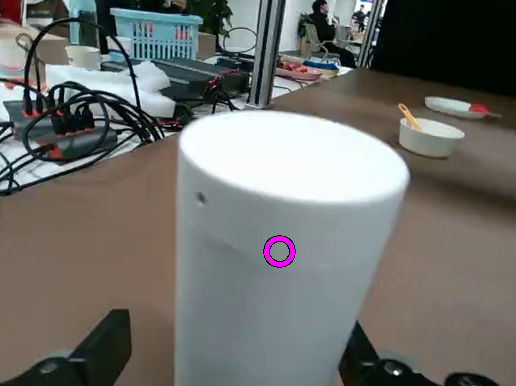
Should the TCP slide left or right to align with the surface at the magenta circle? Right.
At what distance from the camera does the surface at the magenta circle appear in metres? Approximately 0.073 m.
